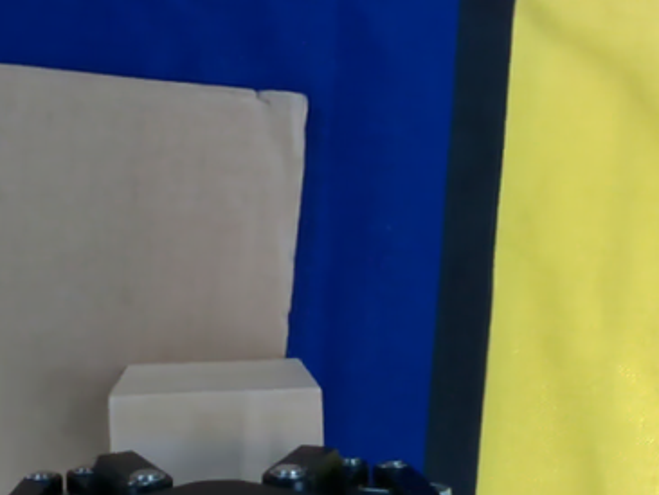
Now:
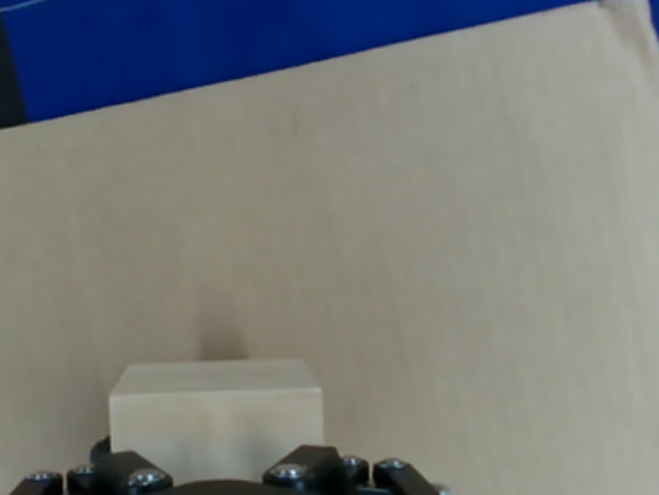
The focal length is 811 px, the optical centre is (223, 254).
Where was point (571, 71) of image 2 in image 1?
[213, 151]
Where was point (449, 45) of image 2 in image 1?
[98, 86]
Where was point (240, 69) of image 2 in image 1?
out of view
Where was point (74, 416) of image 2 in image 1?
out of view
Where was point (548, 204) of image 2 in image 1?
[150, 278]
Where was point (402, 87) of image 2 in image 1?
[39, 113]
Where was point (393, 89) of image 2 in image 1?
[29, 112]
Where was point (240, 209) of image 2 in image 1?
out of view
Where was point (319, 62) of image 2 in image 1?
out of view
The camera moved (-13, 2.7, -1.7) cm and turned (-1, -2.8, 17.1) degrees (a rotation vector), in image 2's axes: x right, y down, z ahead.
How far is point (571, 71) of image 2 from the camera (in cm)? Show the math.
Same point in image 1: (213, 151)
Lens distortion: small
With the camera's turn undone = (213, 151) rotated by (1, 2.8, -17.1) degrees = (220, 138)
Shift in x = 220 − 571 = -351 px
Pixels from centre = 220 − 223 = -3 px
Depth = (focal length × move right − pixels from centre × move ahead) ÷ shift = (811 × (-13) − (-3) × (-1.7)) ÷ (-351) = (-10543 − 5.1) ÷ (-351) = -10548.1 ÷ (-351) = 30.1 cm
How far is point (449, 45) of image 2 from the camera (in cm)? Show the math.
Same point in image 1: (98, 86)
Lens distortion: small
With the camera's turn undone = (98, 86) rotated by (1, 2.8, -17.1) degrees = (92, 111)
Shift in x = 92 − 449 = -357 px
Pixels from centre = 92 − 223 = -131 px
Depth = (focal length × move right − pixels from centre × move ahead) ÷ shift = (811 × (-13) − (-131) × (-1.7)) ÷ (-357) = (-10543 − 222.7) ÷ (-357) = -10765.7 ÷ (-357) = 30.2 cm
